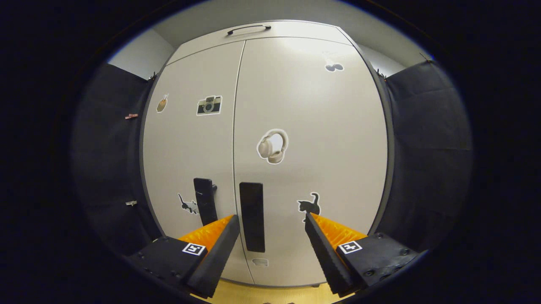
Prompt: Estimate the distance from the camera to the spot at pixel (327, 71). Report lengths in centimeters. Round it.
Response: 17 centimetres

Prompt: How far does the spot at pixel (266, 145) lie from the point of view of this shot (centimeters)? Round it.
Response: 19 centimetres

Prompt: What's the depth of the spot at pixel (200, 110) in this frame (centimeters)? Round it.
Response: 20 centimetres

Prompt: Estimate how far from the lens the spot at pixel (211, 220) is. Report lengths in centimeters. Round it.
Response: 17 centimetres

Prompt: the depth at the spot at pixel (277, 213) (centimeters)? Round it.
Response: 19 centimetres

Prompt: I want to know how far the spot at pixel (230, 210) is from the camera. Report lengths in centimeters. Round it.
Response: 20 centimetres

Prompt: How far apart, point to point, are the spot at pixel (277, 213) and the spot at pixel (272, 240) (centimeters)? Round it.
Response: 7 centimetres

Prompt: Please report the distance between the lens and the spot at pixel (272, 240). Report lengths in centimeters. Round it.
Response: 20 centimetres

